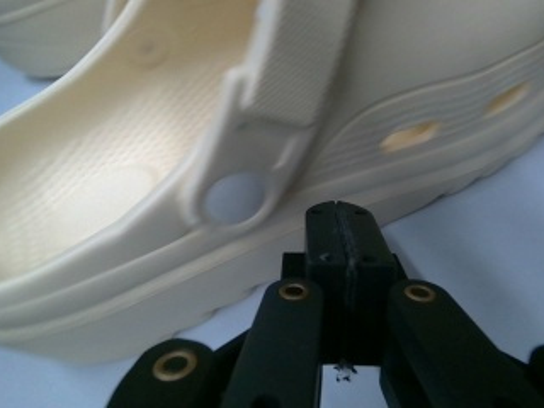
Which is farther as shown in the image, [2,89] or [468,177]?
[2,89]

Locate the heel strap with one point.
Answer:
(305, 58)

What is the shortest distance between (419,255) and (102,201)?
0.138 metres

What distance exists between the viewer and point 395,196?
0.426ft

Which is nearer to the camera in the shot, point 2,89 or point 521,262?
point 521,262

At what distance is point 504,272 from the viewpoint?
0.119 meters

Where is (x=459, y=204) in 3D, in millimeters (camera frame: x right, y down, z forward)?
(70, 0, 133)

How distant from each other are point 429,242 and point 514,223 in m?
0.030

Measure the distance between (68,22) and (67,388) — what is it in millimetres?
180

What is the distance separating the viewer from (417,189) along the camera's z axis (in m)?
0.134

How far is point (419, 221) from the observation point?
0.135 meters

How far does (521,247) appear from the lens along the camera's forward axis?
12.1 cm

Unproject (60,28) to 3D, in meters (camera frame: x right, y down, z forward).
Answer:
(-0.113, -0.095, 0.206)

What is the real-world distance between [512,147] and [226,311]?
125 millimetres

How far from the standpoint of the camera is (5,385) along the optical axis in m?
0.154

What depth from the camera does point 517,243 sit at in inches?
4.77

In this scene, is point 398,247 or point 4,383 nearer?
point 398,247

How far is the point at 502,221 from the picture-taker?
0.413 ft
